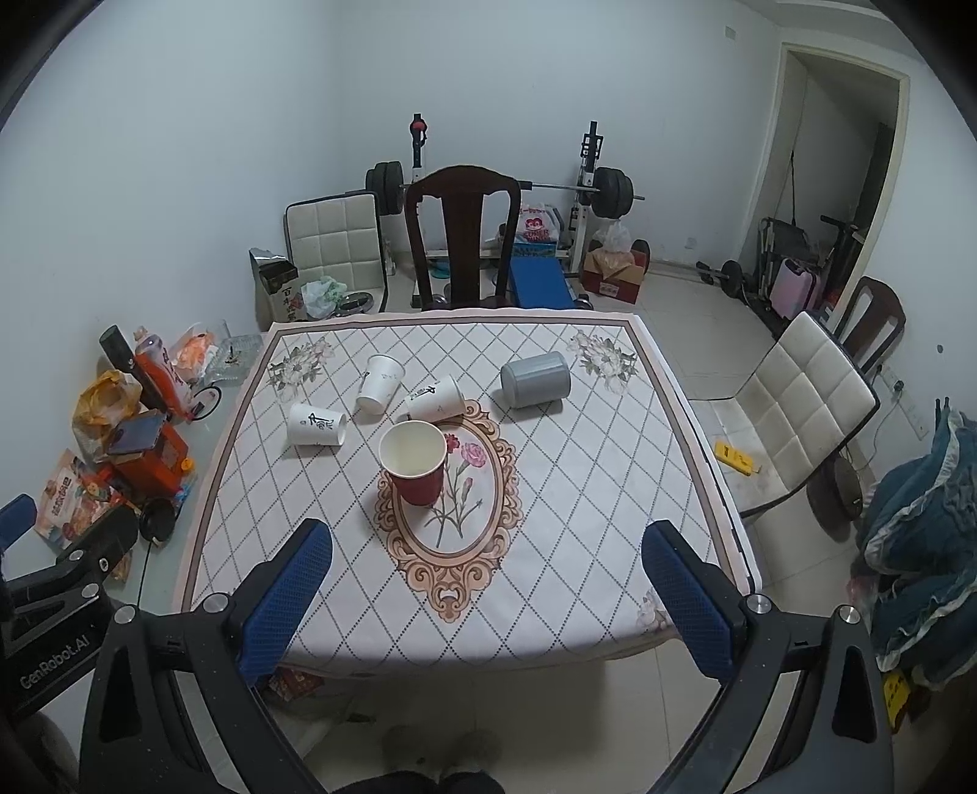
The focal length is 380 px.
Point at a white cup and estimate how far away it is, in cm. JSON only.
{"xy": [384, 373], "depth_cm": 63.0}
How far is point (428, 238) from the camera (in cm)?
233.3
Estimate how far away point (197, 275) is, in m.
0.76
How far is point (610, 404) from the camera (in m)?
0.68
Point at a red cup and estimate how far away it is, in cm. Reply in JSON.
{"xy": [412, 447], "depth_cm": 48.5}
